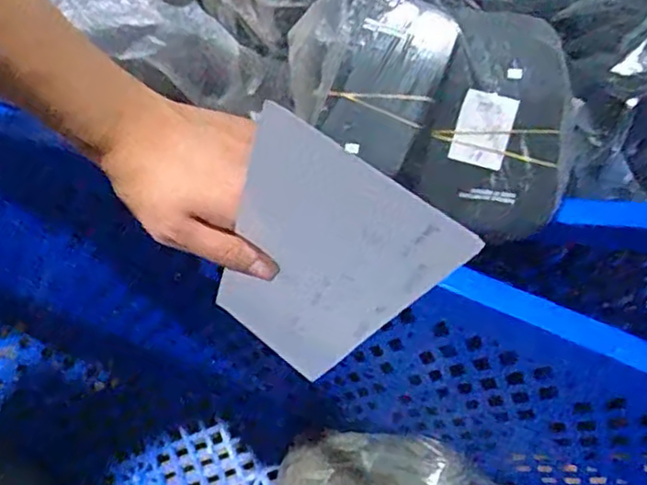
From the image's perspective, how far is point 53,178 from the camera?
1.570 feet

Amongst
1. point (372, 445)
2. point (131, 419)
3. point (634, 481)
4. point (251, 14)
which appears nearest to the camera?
point (251, 14)

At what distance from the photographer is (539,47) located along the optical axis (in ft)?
1.178

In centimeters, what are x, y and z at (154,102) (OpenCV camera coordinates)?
(-9.7, -8.1, 38.0)

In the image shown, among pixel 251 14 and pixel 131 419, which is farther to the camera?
pixel 131 419

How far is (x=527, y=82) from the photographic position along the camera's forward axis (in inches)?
13.80

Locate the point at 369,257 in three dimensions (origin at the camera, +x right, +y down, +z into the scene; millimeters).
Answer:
(21, 7, 304)

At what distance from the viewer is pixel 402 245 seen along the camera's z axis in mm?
273

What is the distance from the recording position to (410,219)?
25.0cm

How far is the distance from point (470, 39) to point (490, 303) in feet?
0.476

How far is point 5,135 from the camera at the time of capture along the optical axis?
44.9 centimetres

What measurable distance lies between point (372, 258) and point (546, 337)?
138 mm

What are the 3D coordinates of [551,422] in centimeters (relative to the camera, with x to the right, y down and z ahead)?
(16.0, 12.7, 46.3)

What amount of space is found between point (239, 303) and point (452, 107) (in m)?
0.216

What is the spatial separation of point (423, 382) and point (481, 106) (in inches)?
9.08

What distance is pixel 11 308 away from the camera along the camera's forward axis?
76.9cm

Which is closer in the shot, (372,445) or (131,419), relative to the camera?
(372,445)

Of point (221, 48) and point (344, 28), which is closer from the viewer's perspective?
point (344, 28)

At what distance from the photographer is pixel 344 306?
1.215 feet

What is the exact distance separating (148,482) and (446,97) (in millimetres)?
580

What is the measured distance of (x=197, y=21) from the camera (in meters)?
0.402

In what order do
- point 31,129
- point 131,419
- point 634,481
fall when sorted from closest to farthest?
point 31,129
point 634,481
point 131,419

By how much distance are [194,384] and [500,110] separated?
541 millimetres
